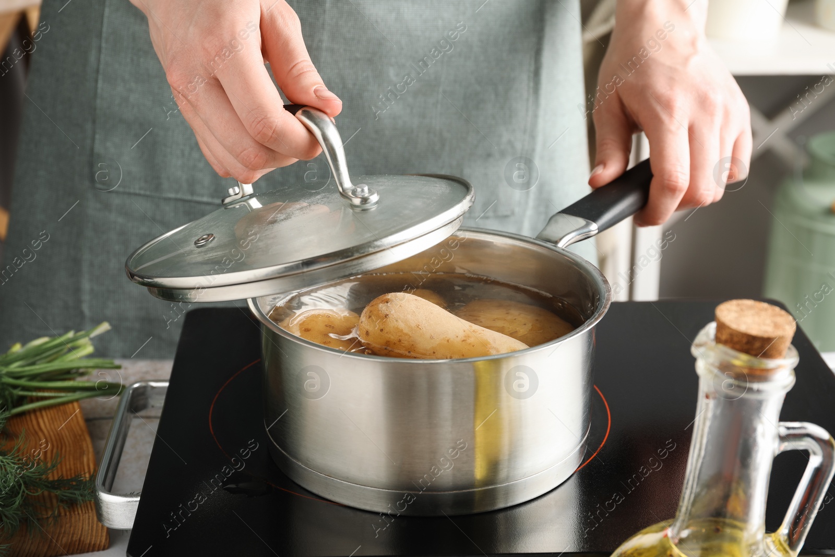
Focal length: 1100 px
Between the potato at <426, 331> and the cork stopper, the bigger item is the potato.
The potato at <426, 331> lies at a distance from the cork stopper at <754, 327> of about 21.2 centimetres.
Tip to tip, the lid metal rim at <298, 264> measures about 15.8 centimetres.
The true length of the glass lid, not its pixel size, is 17.0 centimetres.
